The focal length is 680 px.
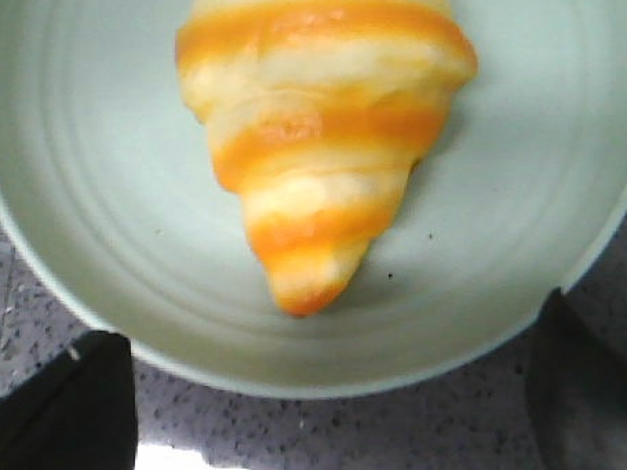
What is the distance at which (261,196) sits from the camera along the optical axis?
18.2 cm

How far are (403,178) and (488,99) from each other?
0.158ft

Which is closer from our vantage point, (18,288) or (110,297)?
(110,297)

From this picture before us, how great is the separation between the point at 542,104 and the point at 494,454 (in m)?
0.105

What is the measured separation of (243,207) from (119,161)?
0.049 m

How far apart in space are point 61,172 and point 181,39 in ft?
0.177

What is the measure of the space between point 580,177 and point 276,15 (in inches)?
3.82

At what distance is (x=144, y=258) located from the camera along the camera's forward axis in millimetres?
200

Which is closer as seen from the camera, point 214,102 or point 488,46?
point 214,102

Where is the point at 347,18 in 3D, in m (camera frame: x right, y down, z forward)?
(0.009, -0.054, 0.168)

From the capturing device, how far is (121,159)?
0.210 meters

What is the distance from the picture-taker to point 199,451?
204 millimetres

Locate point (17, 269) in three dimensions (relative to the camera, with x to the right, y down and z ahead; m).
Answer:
(-0.092, 0.010, 0.212)

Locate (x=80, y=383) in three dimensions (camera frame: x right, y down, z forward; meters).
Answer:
(-0.032, 0.020, 0.096)

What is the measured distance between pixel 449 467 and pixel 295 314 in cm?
6.4

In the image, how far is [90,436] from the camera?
0.099 meters

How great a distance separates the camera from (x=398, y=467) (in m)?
0.202

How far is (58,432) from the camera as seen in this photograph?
0.296ft

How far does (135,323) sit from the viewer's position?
0.184 m

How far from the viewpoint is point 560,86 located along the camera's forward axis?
206 millimetres

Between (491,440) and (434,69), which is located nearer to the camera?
(434,69)
